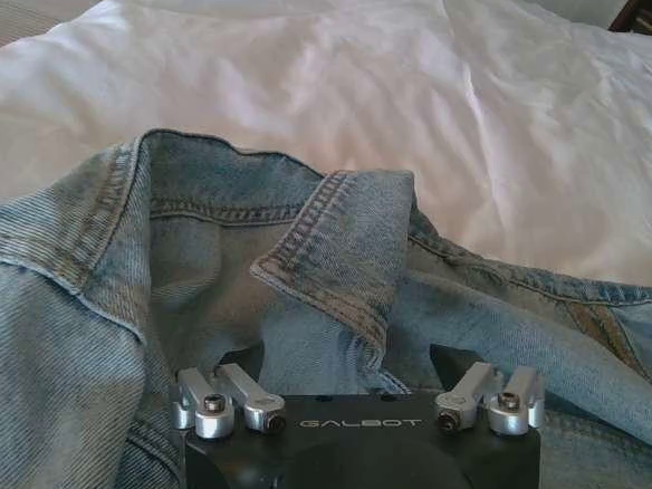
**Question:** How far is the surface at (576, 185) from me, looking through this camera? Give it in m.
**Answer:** That's 0.475 m.

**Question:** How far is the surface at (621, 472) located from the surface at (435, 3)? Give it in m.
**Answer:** That's roughly 0.828 m.

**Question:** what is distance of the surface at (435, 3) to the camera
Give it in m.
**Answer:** I'd say 0.828 m.

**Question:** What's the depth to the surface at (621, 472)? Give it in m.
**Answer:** Roughly 0.230 m.

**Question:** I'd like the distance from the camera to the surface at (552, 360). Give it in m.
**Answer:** Somewhere near 0.235 m.

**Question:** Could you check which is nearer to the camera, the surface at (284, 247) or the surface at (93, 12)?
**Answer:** The surface at (284, 247) is closest.

